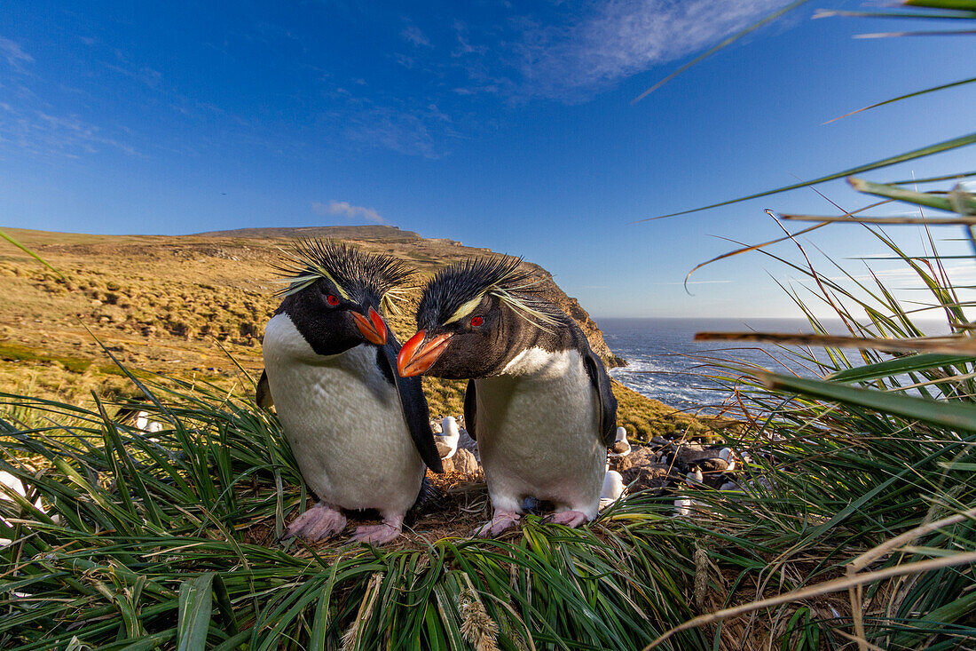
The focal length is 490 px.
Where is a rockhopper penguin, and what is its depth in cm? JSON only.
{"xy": [347, 390], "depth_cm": 70.3}
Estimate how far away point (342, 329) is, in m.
0.65
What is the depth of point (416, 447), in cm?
76.7
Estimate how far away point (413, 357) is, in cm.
58.6
